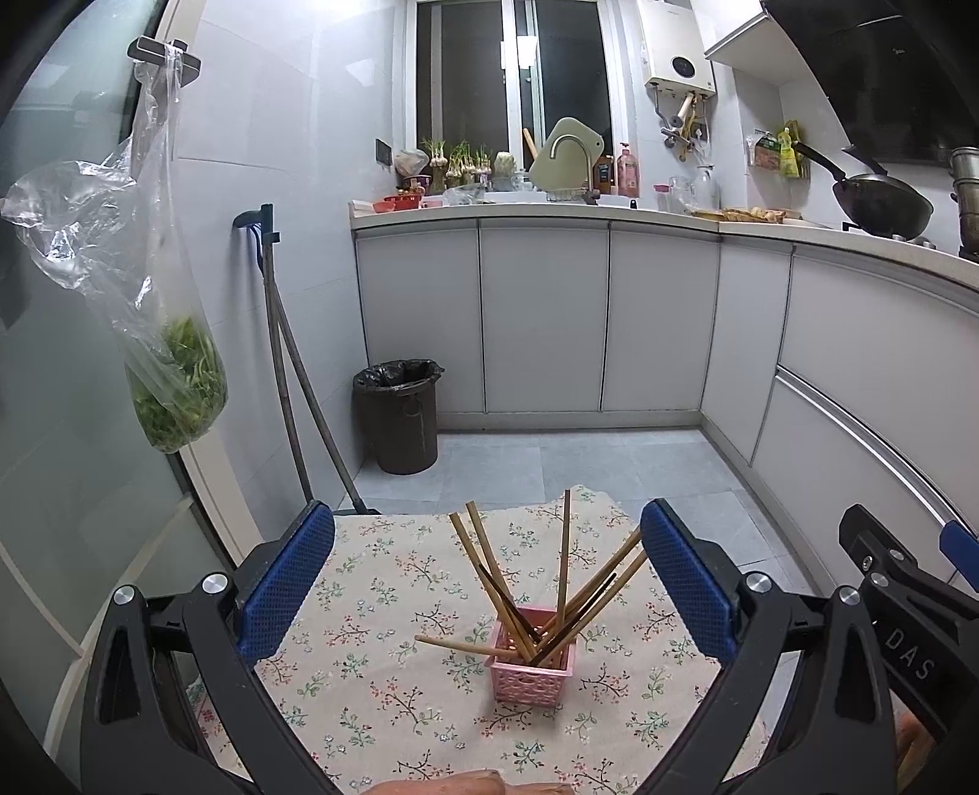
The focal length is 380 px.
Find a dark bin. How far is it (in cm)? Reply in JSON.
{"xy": [392, 393], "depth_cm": 101.1}
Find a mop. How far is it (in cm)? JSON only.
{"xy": [256, 222], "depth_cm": 50.1}
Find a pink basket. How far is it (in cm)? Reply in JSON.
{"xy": [514, 683], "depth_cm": 28.1}
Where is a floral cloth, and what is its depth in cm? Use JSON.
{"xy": [379, 705], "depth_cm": 29.2}
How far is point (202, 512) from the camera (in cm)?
35.1
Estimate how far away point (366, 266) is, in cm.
112.4
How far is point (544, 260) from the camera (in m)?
1.096
